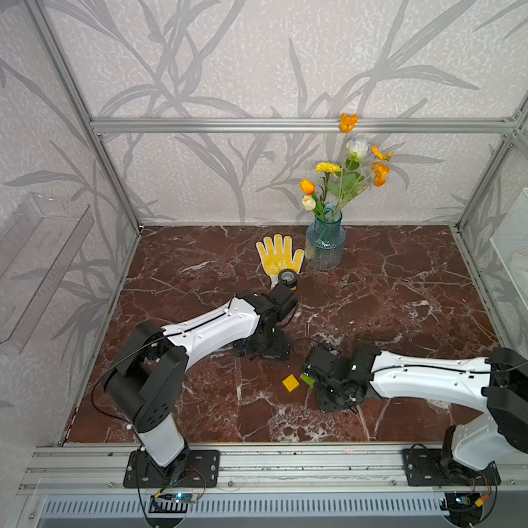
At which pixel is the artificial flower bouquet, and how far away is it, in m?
(339, 187), 0.968 m
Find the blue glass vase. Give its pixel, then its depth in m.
(324, 240), 1.040 m
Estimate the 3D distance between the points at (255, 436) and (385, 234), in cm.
77.5
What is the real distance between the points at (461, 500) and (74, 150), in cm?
128.2
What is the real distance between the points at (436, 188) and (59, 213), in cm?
114.6
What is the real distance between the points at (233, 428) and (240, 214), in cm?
71.3
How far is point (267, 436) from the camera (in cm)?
79.8
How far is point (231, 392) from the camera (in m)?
0.861
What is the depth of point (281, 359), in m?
0.786
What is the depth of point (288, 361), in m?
0.789
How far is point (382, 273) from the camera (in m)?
1.101
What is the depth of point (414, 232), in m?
1.220
